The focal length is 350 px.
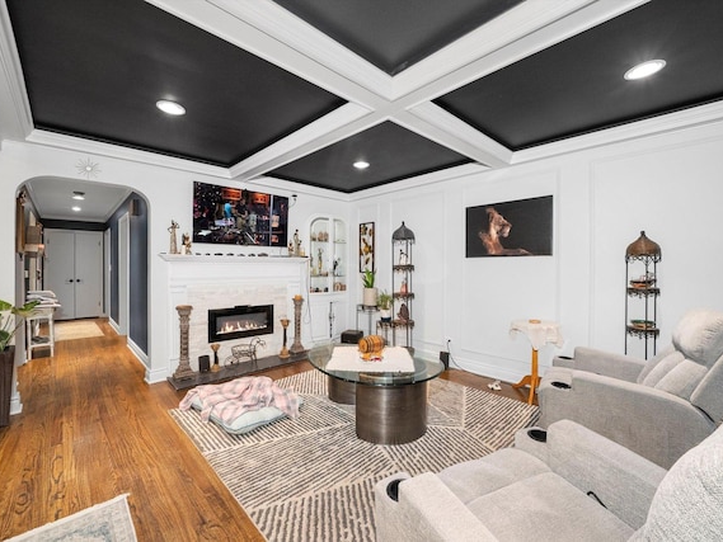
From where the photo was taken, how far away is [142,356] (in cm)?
454

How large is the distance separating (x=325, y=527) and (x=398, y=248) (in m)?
3.89

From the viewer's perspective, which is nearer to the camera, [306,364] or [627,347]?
[627,347]

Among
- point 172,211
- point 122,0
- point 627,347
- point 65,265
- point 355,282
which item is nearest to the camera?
point 122,0

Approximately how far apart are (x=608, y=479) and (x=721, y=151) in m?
3.02

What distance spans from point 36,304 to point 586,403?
420 cm

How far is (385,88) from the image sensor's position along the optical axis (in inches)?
89.4

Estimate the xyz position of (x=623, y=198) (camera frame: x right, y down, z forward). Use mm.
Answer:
(2435, -674, 3240)

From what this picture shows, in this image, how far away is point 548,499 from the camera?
1235mm

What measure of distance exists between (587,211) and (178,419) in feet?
14.1

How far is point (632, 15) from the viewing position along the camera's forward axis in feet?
5.65

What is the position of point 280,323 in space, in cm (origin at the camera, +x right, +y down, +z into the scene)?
(-119, 76, 506)

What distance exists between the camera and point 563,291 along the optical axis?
362 centimetres

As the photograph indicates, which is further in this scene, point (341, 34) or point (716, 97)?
point (716, 97)

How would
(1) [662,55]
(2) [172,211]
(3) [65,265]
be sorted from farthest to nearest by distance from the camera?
1. (3) [65,265]
2. (2) [172,211]
3. (1) [662,55]

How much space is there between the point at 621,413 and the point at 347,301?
433 centimetres

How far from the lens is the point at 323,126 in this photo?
290cm

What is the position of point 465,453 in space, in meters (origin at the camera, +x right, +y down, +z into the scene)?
(0.73, 1.28, 2.43)

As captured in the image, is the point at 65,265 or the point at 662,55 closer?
the point at 662,55

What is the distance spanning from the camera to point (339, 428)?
2.81 metres

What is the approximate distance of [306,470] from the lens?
2234 millimetres

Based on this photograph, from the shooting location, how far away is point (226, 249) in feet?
15.1

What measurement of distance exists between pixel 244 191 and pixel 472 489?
14.2 feet
